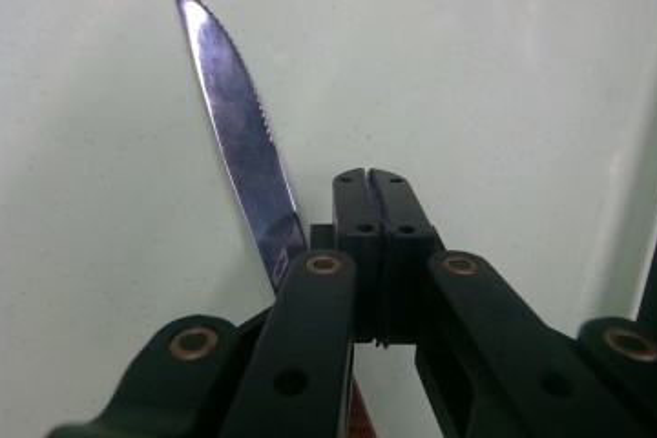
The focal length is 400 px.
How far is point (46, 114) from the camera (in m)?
0.106
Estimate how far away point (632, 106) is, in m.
0.157
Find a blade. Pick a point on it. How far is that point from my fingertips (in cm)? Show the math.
Where the fingertips would meet: at (375, 226), depth: about 11.2 cm
Blade: at (254, 168), depth: about 11.8 cm
Ahead = object depth - fingertip depth = 11.8 - 11.2 = 0.6 cm
Right of the fingertips: about -3.5 cm
Down from the fingertips: about -1.7 cm
Distance = sqrt(ahead^2 + right^2 + down^2) = sqrt(0.6^2 + (-3.5)^2 + (-1.7)^2) = 3.9 cm
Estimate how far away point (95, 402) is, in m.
0.102
